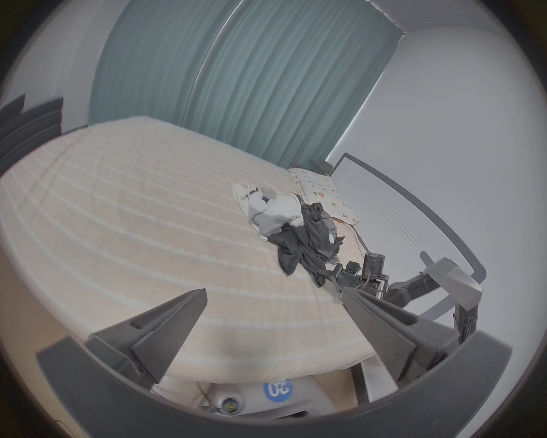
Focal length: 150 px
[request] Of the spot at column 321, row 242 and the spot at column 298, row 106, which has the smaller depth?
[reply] the spot at column 321, row 242
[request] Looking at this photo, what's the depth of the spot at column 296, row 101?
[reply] 1307 mm
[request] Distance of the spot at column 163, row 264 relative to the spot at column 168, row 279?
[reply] 41 mm
